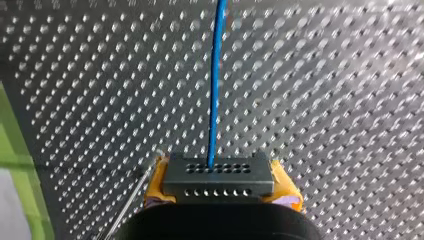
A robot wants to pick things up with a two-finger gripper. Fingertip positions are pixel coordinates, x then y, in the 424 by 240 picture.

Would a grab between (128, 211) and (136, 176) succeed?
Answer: Yes

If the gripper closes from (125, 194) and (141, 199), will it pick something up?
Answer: Yes

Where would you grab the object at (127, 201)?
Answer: [[122, 190], [145, 198]]

